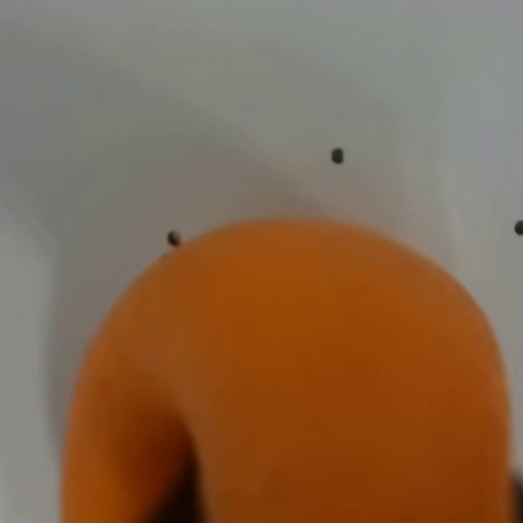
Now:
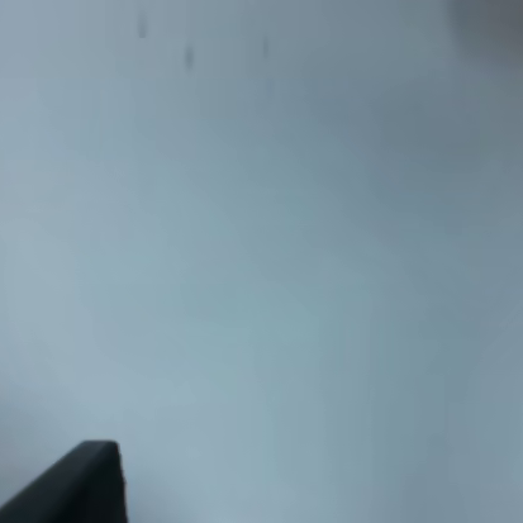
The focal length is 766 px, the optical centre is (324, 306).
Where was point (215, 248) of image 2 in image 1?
out of view
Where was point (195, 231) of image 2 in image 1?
out of view
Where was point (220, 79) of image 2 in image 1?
out of view
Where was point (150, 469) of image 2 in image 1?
out of view
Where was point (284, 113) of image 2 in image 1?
out of view
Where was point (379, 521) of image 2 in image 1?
out of view
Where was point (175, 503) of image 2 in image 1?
out of view
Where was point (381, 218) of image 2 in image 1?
out of view
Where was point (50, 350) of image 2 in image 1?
out of view
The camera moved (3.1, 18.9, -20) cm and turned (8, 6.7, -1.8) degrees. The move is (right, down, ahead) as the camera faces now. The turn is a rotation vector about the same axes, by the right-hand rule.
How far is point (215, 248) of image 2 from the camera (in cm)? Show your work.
Same point in image 1: out of view, so can't triangulate
Depth ~ 36.0 cm
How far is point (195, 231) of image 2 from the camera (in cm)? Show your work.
Same point in image 1: out of view, so can't triangulate
Depth ~ 35.7 cm
